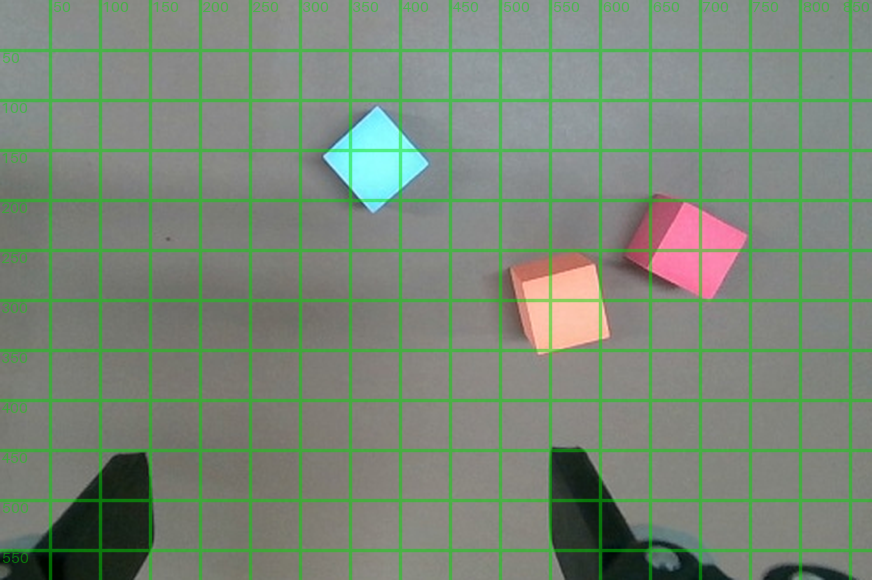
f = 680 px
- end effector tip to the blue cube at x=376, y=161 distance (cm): 38
